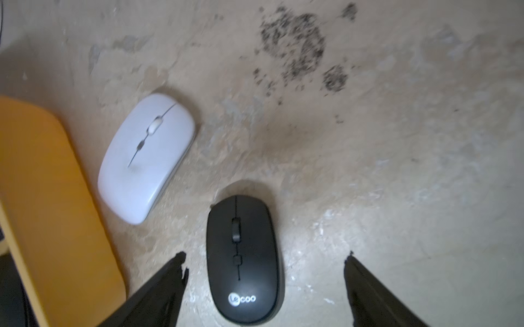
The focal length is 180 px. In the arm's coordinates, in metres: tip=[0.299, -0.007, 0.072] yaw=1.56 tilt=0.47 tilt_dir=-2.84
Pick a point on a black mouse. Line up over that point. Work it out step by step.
Black mouse: at (246, 287)
Spot straight below the gripper: (270, 233)
Offset right in the picture ≈ -0.017 m
Offset up in the picture ≈ -0.036 m
Picture right, in the arm's axes = (cos(yaw), sin(yaw)) = (cos(1.56), sin(1.56)) = (0.011, 1.000)
Picture up, in the arm's axes = (-sin(yaw), cos(yaw)) = (-1.000, 0.011)
Move = offset right * picture right + offset up * picture up = -0.017 * (0.011, 1.000) + (-0.036) * (-1.000, 0.011) = (0.036, -0.017) m
New position = tip + move = (0.299, -0.007) + (0.036, -0.017) = (0.335, -0.024) m
Length of the move = sqrt(0.036^2 + (-0.017)^2) = 0.040 m
Lined up already (within 0.02 m)? 0.040 >= 0.02, so no
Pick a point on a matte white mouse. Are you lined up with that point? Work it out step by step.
Matte white mouse: at (153, 138)
Spot straight below the gripper: (270, 233)
Offset right in the picture ≈ -0.094 m
Offset up in the picture ≈ 0.067 m
Picture right, in the arm's axes = (cos(yaw), sin(yaw)) = (cos(1.56), sin(1.56)) = (0.011, 1.000)
Picture up, in the arm's axes = (-sin(yaw), cos(yaw)) = (-1.000, 0.011)
Move = offset right * picture right + offset up * picture up = -0.094 * (0.011, 1.000) + 0.067 * (-1.000, 0.011) = (-0.068, -0.093) m
New position = tip + move = (0.299, -0.007) + (-0.068, -0.093) = (0.231, -0.100) m
Length of the move = sqrt((-0.068)^2 + (-0.093)^2) = 0.115 m
Lined up (within 0.02 m)? 0.115 >= 0.02, so no
